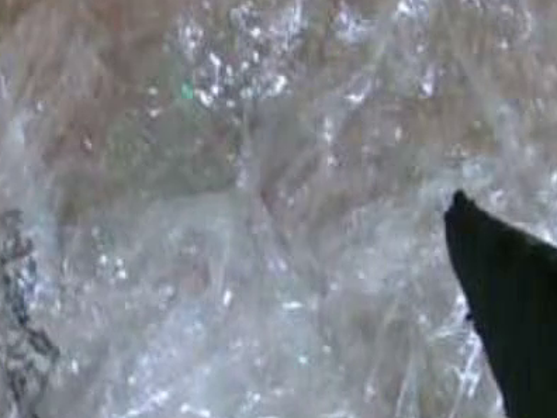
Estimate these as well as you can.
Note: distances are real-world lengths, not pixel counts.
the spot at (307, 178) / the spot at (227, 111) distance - 2.1 cm.
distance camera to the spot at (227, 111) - 15.8 cm.
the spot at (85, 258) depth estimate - 14.4 cm.
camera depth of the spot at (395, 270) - 15.5 cm.
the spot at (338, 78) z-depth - 16.8 cm.
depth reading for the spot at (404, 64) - 17.1 cm.
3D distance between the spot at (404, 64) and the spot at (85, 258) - 8.3 cm.
